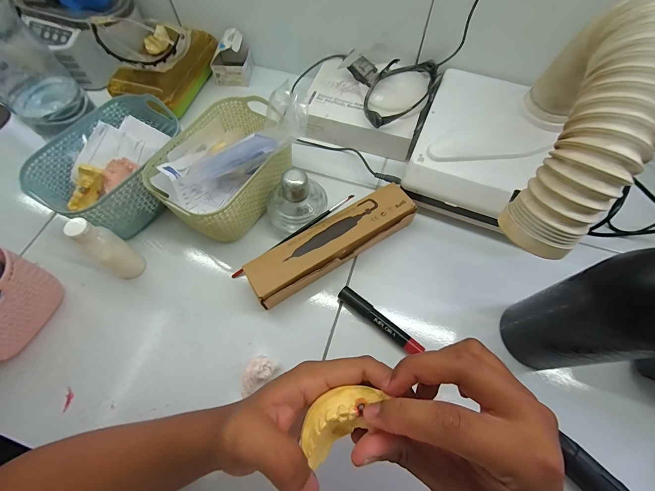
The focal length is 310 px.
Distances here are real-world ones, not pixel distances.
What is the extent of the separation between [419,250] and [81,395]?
416 millimetres

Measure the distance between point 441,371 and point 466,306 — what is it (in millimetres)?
215

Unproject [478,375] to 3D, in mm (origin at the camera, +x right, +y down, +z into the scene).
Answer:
(82, 70, 166)

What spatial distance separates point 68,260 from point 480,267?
0.524m

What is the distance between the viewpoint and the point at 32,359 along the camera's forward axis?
0.343 m

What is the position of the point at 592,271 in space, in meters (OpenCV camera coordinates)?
(0.207, 0.021, 0.238)

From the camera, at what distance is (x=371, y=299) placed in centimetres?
36.8

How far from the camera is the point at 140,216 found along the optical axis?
0.385 meters

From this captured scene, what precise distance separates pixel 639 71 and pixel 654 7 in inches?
2.34

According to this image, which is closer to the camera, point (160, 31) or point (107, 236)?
point (107, 236)

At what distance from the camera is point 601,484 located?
25.8 cm

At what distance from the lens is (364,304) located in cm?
34.6

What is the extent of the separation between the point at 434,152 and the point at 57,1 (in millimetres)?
601

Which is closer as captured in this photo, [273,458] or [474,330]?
[273,458]

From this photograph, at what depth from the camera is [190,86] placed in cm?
48.5

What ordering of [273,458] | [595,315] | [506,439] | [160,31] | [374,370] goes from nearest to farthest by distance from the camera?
[506,439], [273,458], [374,370], [595,315], [160,31]

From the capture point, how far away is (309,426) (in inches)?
7.57

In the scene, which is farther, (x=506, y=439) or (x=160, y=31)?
(x=160, y=31)

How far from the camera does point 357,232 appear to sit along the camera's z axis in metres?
0.356

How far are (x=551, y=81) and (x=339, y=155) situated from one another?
0.879 ft

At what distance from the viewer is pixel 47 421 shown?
0.310 meters

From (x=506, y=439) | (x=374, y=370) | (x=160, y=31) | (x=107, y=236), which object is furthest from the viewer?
(x=160, y=31)

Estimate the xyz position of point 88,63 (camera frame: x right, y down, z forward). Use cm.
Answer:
(-37.7, -28.8, 48.3)
